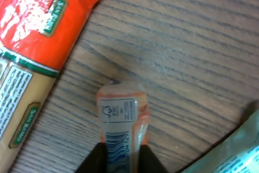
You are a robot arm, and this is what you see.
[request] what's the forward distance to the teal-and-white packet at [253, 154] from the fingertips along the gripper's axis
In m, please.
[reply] approx. 0.014 m
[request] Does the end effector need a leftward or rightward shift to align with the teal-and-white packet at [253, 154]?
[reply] right
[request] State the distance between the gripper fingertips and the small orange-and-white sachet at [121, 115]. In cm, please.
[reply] approx. 2.3 cm
